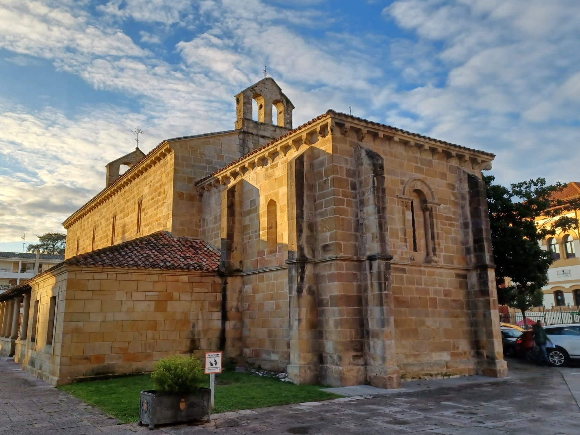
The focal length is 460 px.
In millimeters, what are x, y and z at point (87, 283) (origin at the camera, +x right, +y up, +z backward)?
(-5959, -1938, -13449)

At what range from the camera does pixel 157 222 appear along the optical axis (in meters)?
20.1

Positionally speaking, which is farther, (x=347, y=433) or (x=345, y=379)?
(x=345, y=379)

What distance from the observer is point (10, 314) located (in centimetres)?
2483

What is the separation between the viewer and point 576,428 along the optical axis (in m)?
7.89

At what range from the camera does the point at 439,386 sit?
1226cm

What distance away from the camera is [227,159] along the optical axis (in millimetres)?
20412

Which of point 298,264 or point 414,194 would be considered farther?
point 414,194

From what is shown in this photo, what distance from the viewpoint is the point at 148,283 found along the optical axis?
1456cm

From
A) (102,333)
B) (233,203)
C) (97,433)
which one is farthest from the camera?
(233,203)

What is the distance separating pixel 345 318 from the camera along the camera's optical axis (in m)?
12.1

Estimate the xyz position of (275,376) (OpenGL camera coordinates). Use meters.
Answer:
(-0.42, -4.59, -13.42)

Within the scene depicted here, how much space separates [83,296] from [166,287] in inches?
102

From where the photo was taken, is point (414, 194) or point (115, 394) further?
point (414, 194)

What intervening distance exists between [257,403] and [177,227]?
10402 millimetres

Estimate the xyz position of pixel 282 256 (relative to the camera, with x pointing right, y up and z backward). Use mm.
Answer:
(-247, -1234, -14523)

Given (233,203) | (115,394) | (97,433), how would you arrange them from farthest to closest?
1. (233,203)
2. (115,394)
3. (97,433)

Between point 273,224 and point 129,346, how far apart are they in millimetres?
5846

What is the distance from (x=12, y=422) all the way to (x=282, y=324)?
302 inches

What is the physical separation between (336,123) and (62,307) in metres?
9.41

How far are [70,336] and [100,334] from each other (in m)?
0.83

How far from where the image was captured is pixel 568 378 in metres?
14.0

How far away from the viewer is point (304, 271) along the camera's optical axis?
12.6m
